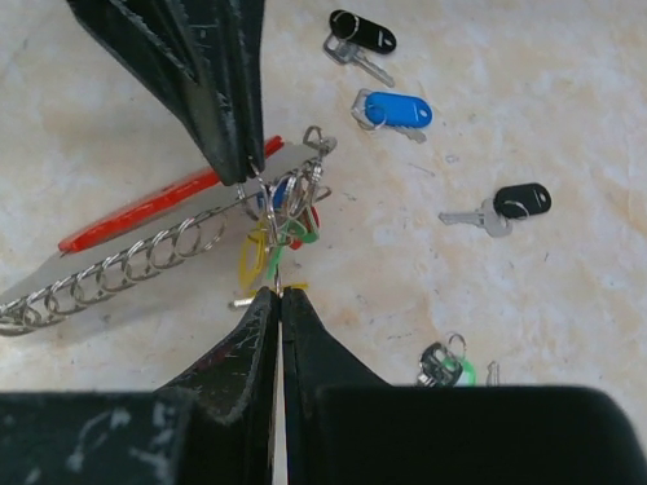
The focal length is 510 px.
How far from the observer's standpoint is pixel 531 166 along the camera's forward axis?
0.360 meters

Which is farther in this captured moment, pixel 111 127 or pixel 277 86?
pixel 277 86

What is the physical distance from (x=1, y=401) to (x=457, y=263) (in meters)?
0.304

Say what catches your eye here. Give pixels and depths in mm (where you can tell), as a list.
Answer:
- red band [142,207]
- black key [364,31]: 328 mm
- blue key [395,111]: 322 mm

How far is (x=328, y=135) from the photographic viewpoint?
30.6 cm

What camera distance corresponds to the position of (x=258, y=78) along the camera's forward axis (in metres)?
0.149

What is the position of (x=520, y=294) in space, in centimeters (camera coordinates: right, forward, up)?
(12.6, 33.0, -3.3)

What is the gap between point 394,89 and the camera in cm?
33.3

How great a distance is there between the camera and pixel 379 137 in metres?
0.320

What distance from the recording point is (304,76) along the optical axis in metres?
0.311

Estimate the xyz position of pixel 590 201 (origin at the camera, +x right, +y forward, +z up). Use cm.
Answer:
(19.2, 37.1, 3.0)

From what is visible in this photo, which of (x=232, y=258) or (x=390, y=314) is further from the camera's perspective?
(x=390, y=314)

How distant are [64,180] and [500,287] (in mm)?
261

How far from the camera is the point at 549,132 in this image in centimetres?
37.3

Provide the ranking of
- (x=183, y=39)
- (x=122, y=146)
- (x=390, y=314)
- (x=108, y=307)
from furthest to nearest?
(x=390, y=314)
(x=122, y=146)
(x=108, y=307)
(x=183, y=39)

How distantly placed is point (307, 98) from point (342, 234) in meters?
0.087

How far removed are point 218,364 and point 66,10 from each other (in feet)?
0.861

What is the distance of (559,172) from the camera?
1.205ft
